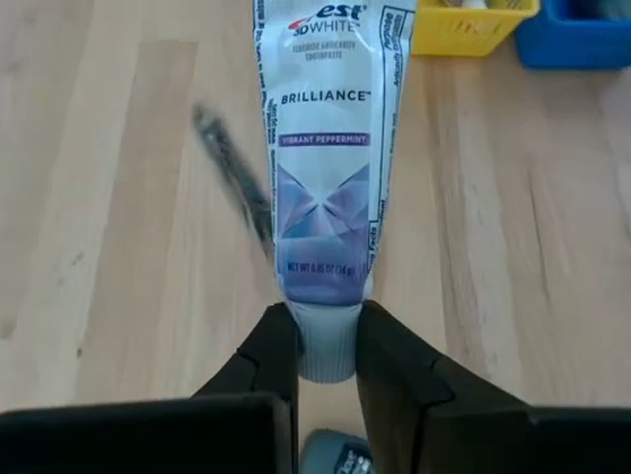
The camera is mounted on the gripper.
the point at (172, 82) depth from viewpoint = 0.33 metres.
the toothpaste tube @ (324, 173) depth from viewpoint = 0.09 metres.
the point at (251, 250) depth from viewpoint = 0.29 metres.
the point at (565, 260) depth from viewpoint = 0.30 metres.
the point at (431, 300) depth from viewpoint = 0.29 metres.
